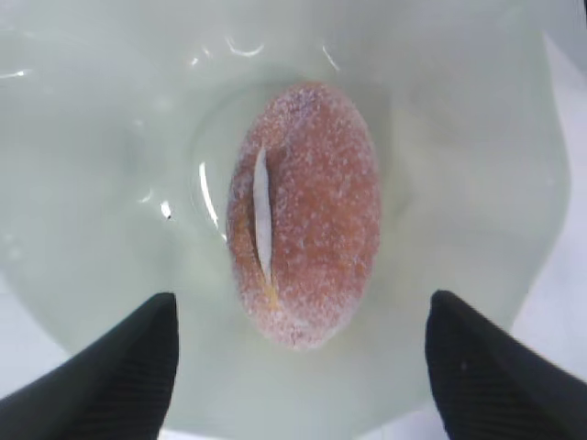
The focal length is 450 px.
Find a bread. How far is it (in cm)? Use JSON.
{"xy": [304, 216], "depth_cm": 16.0}
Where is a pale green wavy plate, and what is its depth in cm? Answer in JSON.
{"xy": [92, 183], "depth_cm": 19.2}
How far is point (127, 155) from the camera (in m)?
0.206
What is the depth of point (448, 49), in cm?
20.4
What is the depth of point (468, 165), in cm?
22.3
